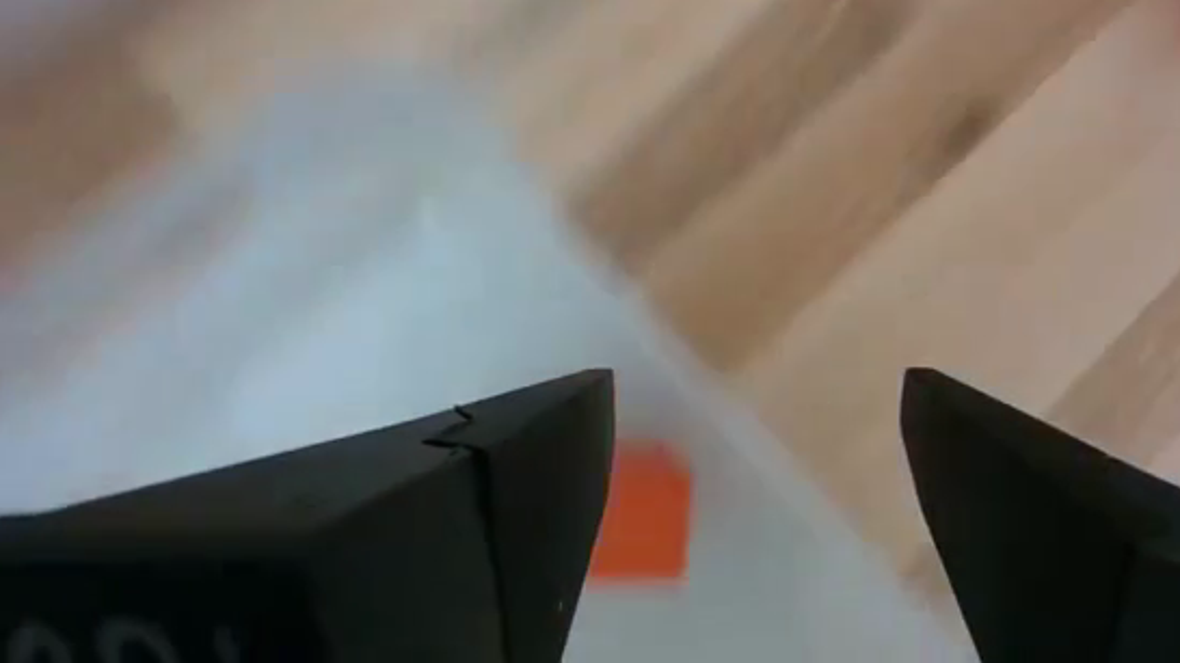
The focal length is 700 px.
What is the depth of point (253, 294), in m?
0.19
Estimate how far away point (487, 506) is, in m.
0.07
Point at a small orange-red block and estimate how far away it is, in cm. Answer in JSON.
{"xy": [640, 515], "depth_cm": 20.3}
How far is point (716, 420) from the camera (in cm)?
22.6
